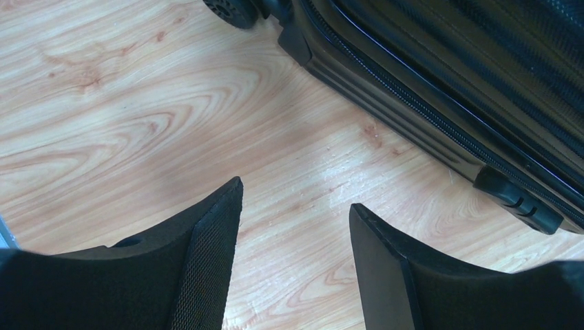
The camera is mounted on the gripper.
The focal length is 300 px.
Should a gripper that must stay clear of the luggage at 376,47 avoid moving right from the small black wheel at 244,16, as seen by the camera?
yes

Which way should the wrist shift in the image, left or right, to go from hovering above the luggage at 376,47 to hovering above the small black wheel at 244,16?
left

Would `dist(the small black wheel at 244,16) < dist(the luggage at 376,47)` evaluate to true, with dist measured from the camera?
no

